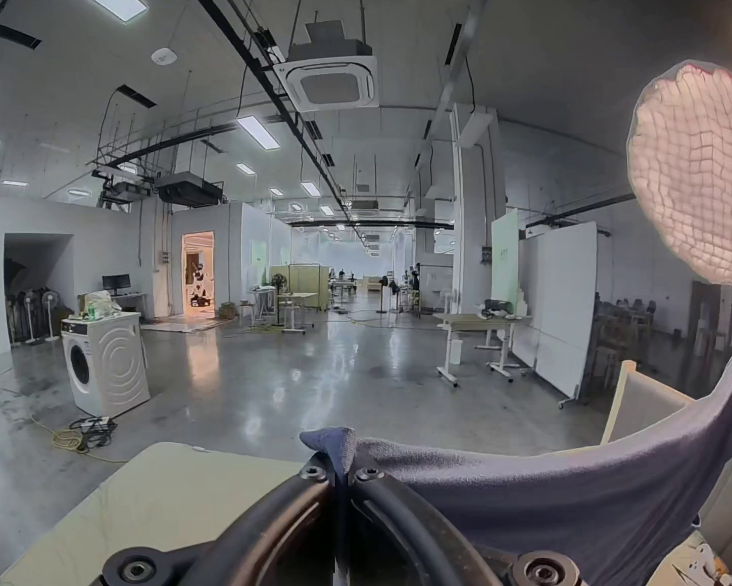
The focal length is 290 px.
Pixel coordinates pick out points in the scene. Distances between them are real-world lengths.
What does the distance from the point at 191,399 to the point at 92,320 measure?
1.20 metres

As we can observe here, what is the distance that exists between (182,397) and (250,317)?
3.95m

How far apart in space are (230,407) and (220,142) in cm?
690.6

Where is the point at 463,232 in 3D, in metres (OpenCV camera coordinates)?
(2.062, -1.308, 5.851)

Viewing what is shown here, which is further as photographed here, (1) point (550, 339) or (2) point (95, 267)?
(2) point (95, 267)

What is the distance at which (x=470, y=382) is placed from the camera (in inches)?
120.47

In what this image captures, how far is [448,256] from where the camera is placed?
286.00 inches

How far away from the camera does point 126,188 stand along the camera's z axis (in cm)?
503.0

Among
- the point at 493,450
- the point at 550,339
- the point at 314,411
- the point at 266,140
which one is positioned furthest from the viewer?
the point at 266,140

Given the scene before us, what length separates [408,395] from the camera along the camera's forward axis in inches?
106.97

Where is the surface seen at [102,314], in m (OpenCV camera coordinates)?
(-2.143, 0.100, 1.689)

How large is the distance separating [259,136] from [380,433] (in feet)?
14.68

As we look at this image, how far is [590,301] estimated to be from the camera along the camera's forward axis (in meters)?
2.22

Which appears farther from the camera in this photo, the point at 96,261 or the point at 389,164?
the point at 389,164

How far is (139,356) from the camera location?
77.82 inches

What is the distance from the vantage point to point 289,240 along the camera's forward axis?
289.44 inches

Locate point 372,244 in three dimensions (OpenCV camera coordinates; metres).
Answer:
(0.178, -1.251, 7.440)

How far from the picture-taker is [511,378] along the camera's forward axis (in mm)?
3074

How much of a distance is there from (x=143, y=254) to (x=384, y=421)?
7263 mm

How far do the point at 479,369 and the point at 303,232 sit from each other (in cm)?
567.4

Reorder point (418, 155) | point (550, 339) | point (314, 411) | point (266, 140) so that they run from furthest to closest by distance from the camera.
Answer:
point (418, 155), point (266, 140), point (550, 339), point (314, 411)

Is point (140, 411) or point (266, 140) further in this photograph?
point (266, 140)

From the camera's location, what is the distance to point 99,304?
5.601 ft
